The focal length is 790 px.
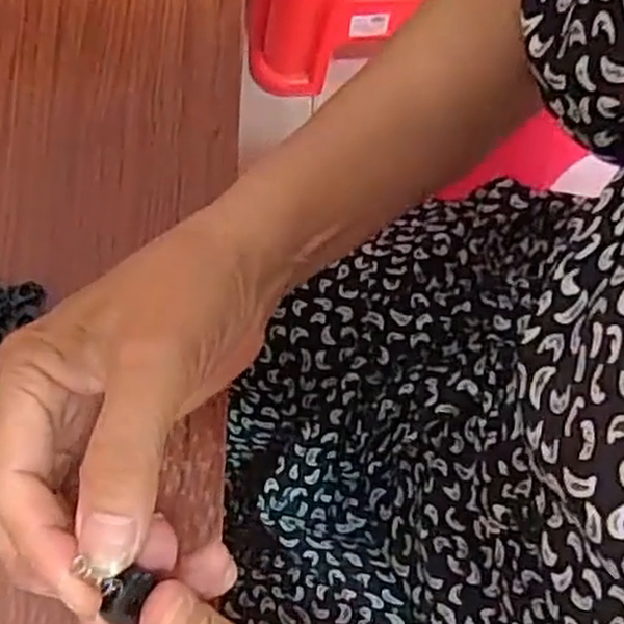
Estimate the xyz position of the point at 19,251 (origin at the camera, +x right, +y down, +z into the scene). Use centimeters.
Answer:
(-13.8, -2.9, 35.8)

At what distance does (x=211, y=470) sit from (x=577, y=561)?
0.484 feet

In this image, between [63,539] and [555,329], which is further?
[555,329]

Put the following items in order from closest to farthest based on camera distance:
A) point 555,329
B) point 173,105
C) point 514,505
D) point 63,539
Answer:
point 63,539 < point 555,329 < point 514,505 < point 173,105

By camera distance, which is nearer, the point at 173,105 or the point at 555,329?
the point at 555,329

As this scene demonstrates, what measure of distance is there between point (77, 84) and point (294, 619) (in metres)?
0.30

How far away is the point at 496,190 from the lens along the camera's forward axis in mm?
507

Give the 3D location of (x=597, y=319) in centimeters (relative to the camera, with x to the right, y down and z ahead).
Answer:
(8.7, 0.3, 26.2)

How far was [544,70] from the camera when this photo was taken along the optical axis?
32.1 cm

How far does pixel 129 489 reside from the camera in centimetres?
21.0

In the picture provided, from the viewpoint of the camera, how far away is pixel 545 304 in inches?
11.74

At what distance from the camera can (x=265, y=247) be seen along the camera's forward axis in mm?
261

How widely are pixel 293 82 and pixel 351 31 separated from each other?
0.10 meters

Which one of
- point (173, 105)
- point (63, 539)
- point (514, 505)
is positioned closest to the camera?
point (63, 539)

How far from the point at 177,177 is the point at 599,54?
0.19m

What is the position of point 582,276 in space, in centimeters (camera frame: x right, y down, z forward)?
(9.1, -1.1, 29.1)

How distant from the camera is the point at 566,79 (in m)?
0.31

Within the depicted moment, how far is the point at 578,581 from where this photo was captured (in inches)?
10.65

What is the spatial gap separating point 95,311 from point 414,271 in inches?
10.77

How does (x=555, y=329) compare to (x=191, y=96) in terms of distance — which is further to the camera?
(x=191, y=96)

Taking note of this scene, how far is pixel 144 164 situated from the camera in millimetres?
385

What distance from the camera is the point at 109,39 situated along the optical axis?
1.318 ft

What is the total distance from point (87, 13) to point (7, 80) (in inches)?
2.17
